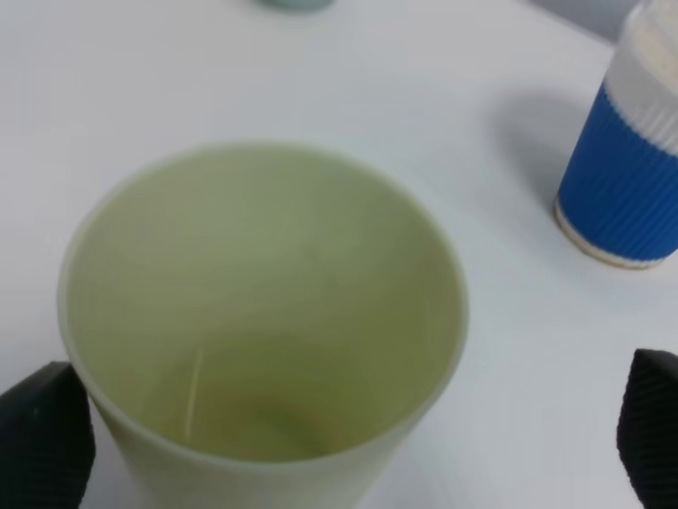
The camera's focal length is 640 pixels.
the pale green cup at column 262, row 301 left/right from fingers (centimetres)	2.4 left
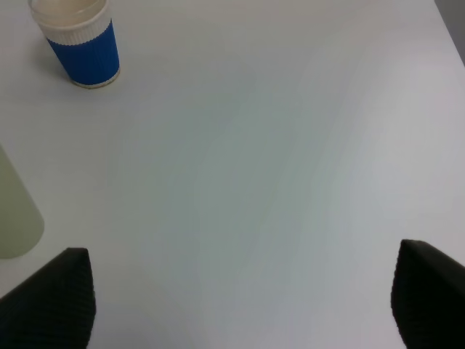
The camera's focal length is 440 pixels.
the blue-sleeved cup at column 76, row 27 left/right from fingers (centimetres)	14.7 left
